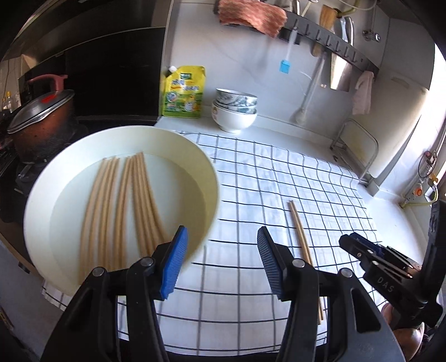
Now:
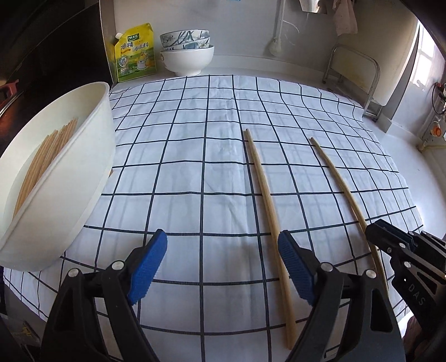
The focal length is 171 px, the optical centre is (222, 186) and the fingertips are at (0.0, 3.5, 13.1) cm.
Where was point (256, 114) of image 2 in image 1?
[289, 187]
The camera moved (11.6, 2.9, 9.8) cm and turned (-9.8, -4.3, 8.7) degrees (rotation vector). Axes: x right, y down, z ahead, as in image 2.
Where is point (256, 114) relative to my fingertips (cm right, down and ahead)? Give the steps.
In image 1: (289, 187)
Lens distortion: small
Without the rotation = (289, 187) rotated by (9.8, 4.3, -8.7) degrees = (303, 145)
Disparity in x = 303 - 256 = 47 px
Pixels from centre = 303 - 222 = 81 px
Depth = (focal length * move right - pixels from centre * move ahead) / disparity = (171 * 11.6 - 81 * 9.8) / 47 = (1983.6 - 793.8) / 47 = 1189.8 / 47 = 25.3 cm
Right of the camera: about 5.5 cm
Down from the camera: about -11.6 cm
From the fingertips = (right, down, depth) - fingertips = (5.5, -11.6, 25.3) - (0.0, 3.5, 13.1) = (5.5, -15.1, 12.2) cm
Between the fingers? no
